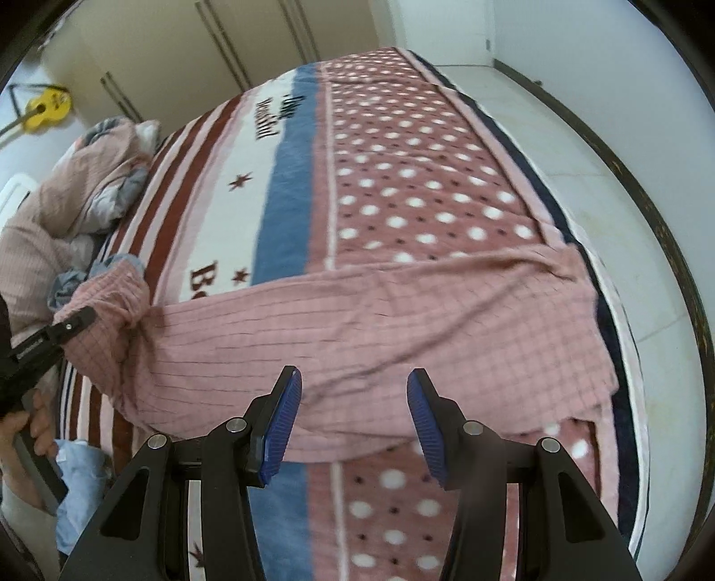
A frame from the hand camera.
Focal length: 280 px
Operator: Identify whichever of point (238, 266) and point (360, 302) lies farther from the camera.
Robot: point (238, 266)
Operator: Kindly provide the distance between point (208, 319) and point (338, 468).
Robot: 230 millimeters
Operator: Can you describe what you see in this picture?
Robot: I see a bed with a striped and polka-dotted cover and a pink cloth spread across it, bunched fabric and a hand with another black gripper on the left, and a pale floor on the right.
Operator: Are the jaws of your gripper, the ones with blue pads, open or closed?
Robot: They are open, with a clear gap between the two blue pads.
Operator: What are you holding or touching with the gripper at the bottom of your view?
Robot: The gripper at the bottom of my view isn't holding anything.
Operator: In the actual world, the bed blanket at pixel (402, 178) is how far from point (173, 108)?
Robot: 1850 millimeters
Operator: Where along the depth axis is the bed blanket at pixel (402, 178), counting from the camera?
Robot: 343 millimeters
